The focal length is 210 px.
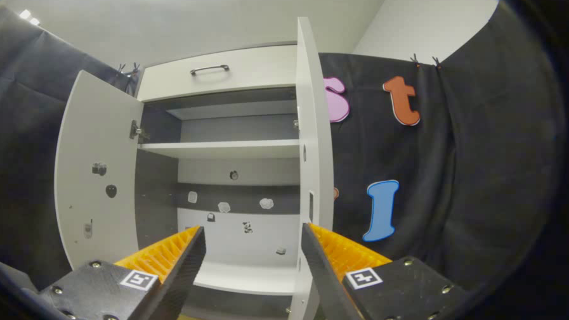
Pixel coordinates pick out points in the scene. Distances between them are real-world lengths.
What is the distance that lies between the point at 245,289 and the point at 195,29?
2.182m

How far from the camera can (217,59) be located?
0.495m

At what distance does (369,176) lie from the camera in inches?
30.23

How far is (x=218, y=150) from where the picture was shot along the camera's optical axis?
546mm

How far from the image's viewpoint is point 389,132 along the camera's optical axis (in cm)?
77.6

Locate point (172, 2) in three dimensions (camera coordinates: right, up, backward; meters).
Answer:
(-0.891, 1.511, -1.034)

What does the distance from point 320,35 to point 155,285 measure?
2.278m

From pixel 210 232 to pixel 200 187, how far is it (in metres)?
0.209

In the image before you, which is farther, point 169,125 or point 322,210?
point 169,125

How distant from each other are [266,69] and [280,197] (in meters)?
0.491

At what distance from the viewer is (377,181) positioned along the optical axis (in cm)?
76.4

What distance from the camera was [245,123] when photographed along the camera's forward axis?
0.741 metres

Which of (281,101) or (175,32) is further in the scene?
(175,32)

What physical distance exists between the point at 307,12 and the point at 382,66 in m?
1.168

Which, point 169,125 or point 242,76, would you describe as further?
point 169,125

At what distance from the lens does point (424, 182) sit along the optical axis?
2.457ft

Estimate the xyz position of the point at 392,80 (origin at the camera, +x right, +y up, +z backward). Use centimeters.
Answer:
(52.9, 40.1, -80.4)

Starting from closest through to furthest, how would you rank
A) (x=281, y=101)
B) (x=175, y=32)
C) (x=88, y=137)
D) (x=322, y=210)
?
(x=322, y=210)
(x=88, y=137)
(x=281, y=101)
(x=175, y=32)

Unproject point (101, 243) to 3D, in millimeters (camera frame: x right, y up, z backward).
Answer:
(-438, -260, -316)

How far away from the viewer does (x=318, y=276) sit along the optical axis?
104 mm

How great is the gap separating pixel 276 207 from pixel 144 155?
497mm

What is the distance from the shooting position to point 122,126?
0.417m

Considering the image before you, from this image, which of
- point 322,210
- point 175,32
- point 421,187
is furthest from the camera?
point 175,32
